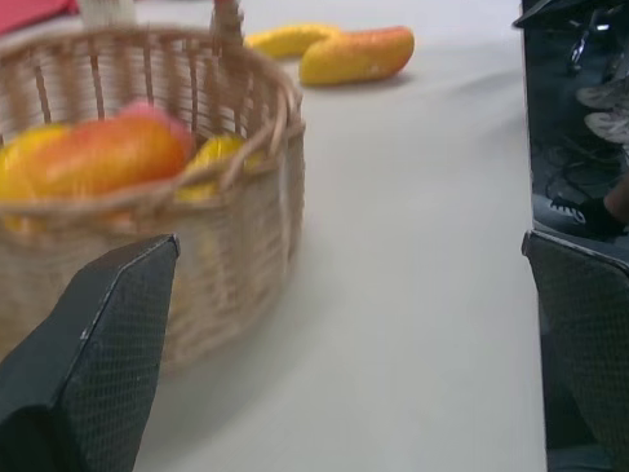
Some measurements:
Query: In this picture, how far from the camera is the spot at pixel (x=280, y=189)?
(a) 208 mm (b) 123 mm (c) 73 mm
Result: a
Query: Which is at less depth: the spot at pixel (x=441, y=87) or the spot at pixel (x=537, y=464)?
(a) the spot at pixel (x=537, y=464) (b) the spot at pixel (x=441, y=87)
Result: a
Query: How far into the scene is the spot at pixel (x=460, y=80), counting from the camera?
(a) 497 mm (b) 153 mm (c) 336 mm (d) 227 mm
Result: a
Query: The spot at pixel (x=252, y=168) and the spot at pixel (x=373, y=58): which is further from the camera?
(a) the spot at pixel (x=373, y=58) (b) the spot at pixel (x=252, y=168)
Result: a
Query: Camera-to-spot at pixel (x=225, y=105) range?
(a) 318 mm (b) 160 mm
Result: a
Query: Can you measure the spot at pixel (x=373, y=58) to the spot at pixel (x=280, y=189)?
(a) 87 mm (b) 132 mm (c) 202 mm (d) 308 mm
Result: d
